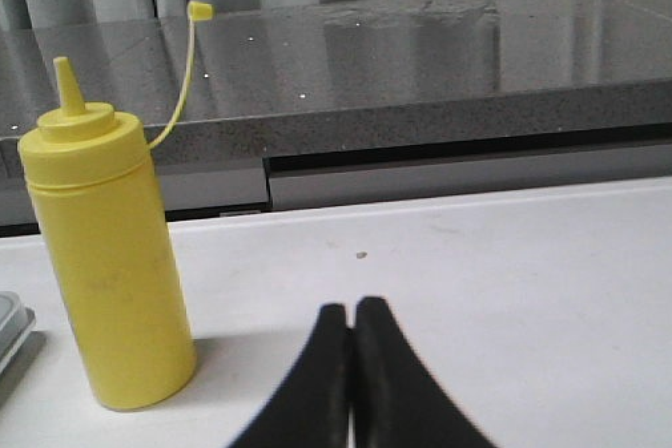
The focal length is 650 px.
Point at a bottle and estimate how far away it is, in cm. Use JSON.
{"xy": [92, 185], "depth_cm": 33.1}
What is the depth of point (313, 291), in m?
0.49
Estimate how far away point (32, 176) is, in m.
0.33
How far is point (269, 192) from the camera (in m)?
0.62
